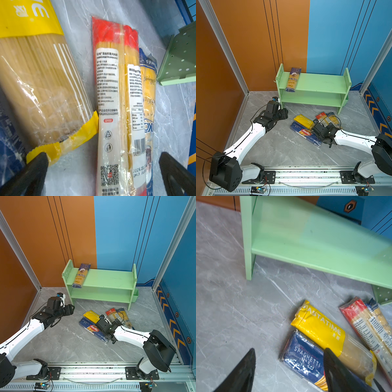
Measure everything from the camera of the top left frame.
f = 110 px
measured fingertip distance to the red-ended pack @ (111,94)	7.9 centimeters
